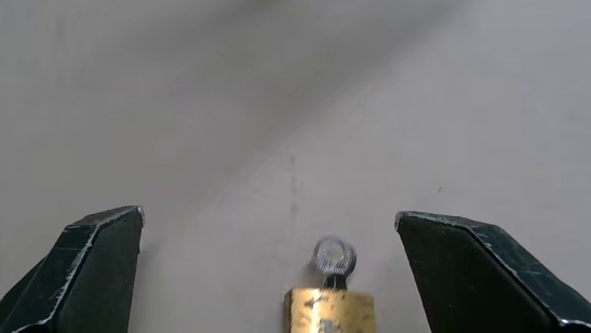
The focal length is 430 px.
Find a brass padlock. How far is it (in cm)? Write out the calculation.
Pixel: (333, 329)
Opposite edges: (285, 312), (373, 305)
Size in pixels = sqrt((373 - 285)^2 + (312 - 305)^2) = 88 px
True size: about 2.2 cm
Distance = focal length * true size / size in pixels = 430 * 2.2 / 88 = 10.8 cm
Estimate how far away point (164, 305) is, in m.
0.107
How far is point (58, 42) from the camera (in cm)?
14.9
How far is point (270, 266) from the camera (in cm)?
11.6
